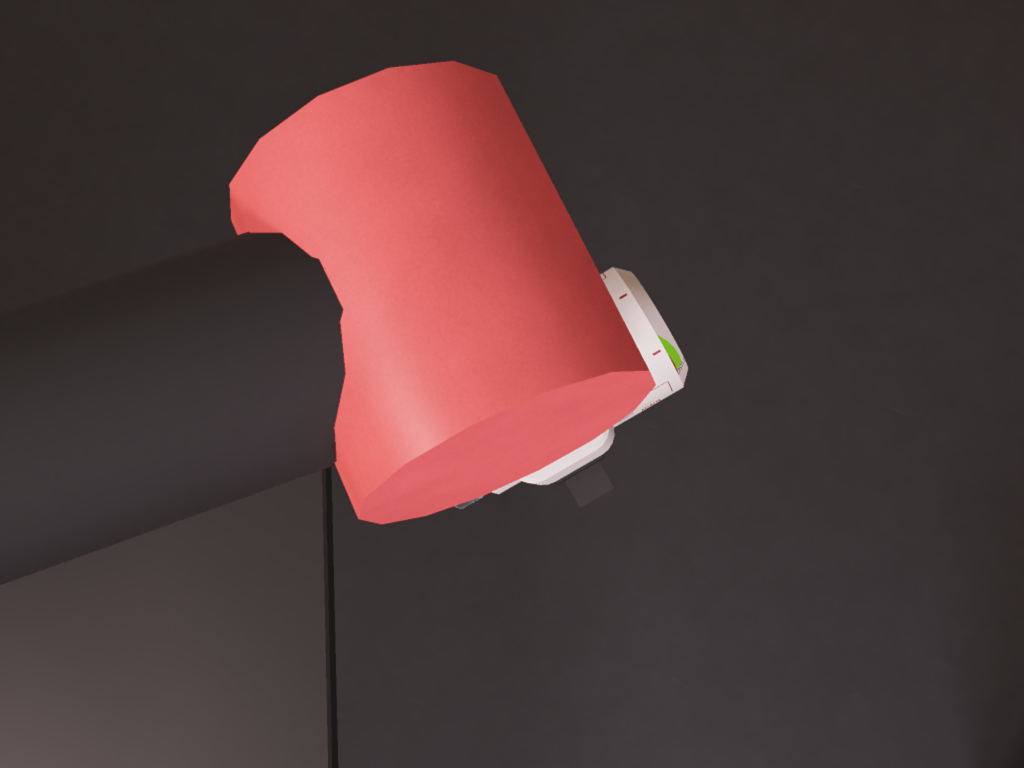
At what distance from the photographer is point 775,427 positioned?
1505 millimetres

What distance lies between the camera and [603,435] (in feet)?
1.388

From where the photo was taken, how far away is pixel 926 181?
5.284 ft

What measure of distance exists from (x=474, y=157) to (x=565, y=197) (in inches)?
52.89

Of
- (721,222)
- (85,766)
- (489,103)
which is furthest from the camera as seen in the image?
(721,222)

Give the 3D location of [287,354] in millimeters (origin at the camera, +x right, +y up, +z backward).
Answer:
(-52, 7, -265)

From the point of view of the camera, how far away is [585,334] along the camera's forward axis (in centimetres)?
26.5

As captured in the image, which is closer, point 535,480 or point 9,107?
point 535,480

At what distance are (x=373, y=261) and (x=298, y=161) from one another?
33 mm

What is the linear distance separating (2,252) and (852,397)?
1.168 m

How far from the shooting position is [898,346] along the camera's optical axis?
1539 mm

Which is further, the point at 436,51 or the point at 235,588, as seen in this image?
the point at 436,51

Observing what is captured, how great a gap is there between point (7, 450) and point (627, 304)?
0.293 meters

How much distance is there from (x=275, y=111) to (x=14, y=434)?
4.784 ft

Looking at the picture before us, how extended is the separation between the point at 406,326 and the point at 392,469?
0.107 ft

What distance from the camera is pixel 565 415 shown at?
28.2cm

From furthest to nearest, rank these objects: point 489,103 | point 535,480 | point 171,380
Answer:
point 535,480, point 489,103, point 171,380

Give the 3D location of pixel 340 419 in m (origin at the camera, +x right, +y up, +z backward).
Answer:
(-0.041, -0.008, -0.272)

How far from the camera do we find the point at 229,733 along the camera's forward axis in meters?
0.649

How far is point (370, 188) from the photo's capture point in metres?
0.268

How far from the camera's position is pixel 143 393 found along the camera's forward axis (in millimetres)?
258

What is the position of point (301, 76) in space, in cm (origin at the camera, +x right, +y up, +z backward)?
(-30.4, 44.4, -165.3)
